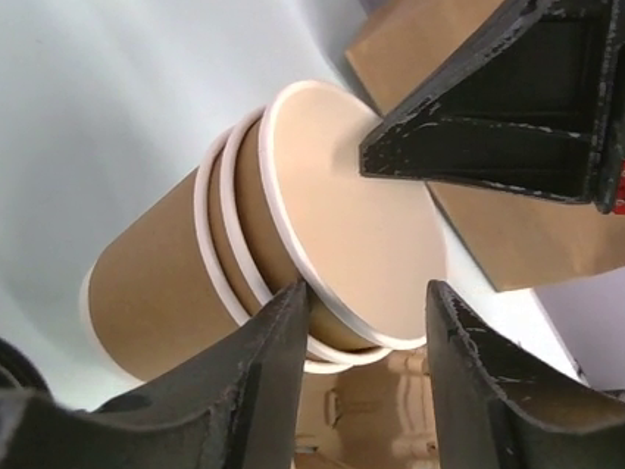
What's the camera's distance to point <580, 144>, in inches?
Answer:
6.9in.
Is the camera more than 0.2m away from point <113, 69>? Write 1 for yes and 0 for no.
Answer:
1
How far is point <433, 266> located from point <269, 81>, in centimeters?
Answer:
22.5cm.
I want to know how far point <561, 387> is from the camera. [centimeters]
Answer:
7.7cm.
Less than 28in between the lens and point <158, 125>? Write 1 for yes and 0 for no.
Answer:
1
